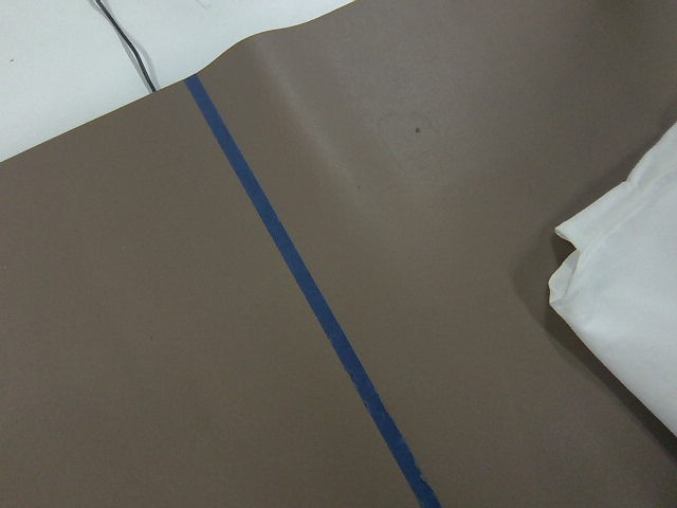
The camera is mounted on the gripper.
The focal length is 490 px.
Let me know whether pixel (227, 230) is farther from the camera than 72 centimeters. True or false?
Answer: False.
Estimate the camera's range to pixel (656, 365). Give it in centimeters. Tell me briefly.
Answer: Pixel (656, 365) has a depth from the camera of 30.2 centimeters.
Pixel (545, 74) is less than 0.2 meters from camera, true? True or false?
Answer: False.
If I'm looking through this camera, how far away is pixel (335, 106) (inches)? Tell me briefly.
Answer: The estimated depth of pixel (335, 106) from the camera is 13.8 inches.
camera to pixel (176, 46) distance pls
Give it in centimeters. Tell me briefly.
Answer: From the lens, pixel (176, 46) is about 48.1 centimeters away.
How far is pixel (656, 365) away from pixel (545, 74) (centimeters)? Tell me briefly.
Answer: The real-world distance between pixel (656, 365) and pixel (545, 74) is approximately 21.5 centimeters.
